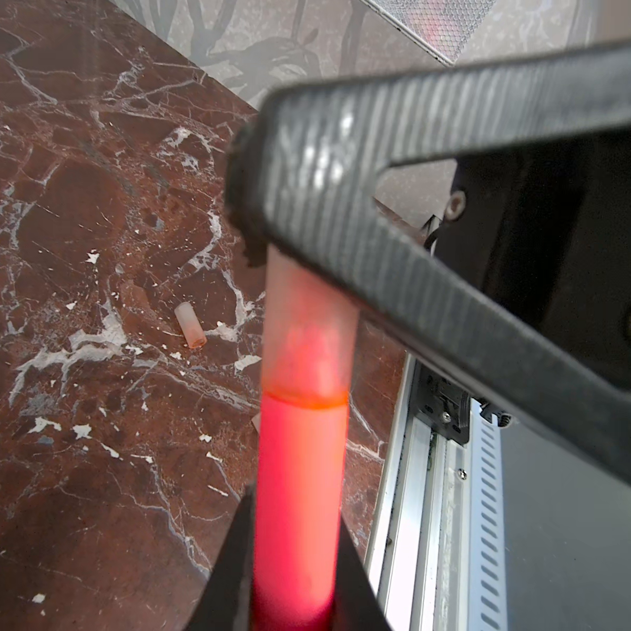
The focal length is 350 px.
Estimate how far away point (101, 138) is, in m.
0.393
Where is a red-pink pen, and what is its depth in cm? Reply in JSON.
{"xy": [300, 479], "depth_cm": 6.1}
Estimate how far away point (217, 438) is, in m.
0.269
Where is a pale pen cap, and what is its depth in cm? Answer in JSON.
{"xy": [305, 327], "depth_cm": 5.8}
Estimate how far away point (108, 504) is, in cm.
21.9
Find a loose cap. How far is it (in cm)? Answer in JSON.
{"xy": [190, 324], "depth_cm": 29.9}
